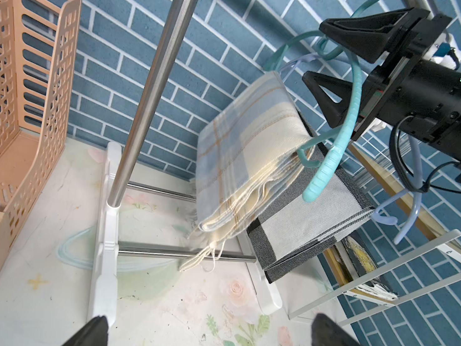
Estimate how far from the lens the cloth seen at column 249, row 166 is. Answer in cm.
The cloth seen at column 249, row 166 appears at a camera distance of 32.5 cm.
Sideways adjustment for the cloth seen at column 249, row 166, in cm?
The TCP must translate sideways to align with the cloth seen at column 249, row 166, by 6.3 cm to the right.
